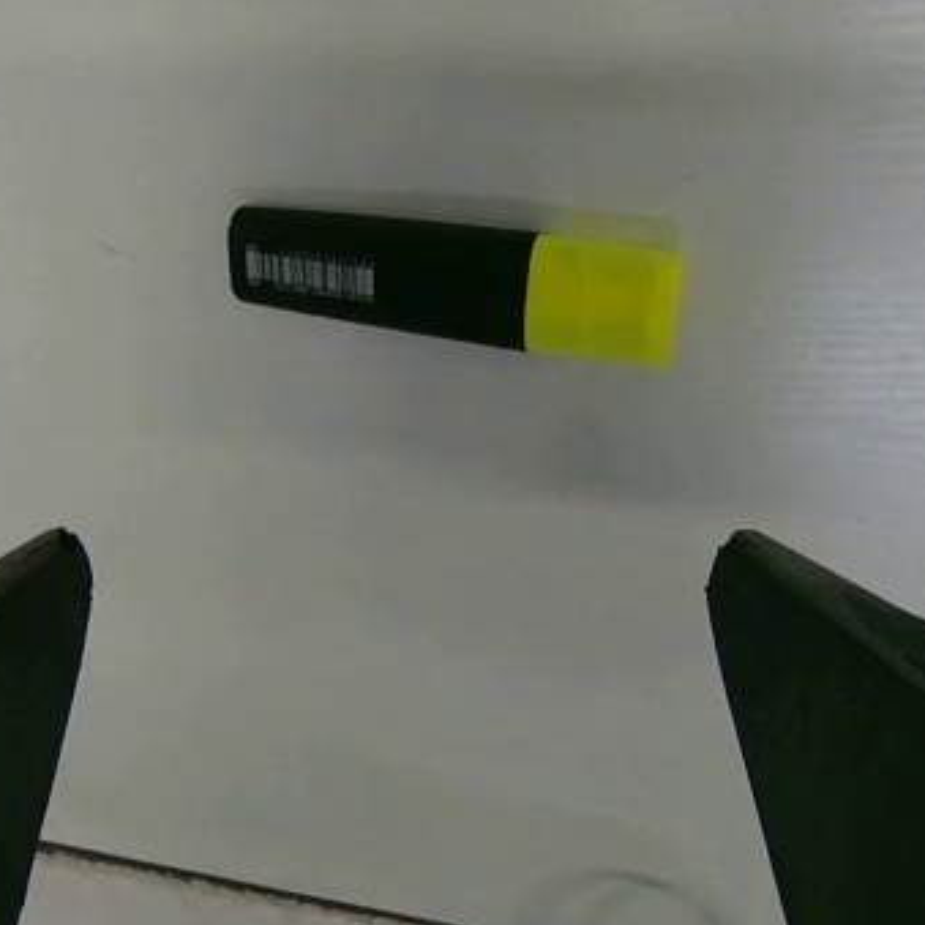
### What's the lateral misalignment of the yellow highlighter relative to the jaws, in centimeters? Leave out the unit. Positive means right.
2.4

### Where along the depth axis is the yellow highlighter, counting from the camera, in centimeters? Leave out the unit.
23.2

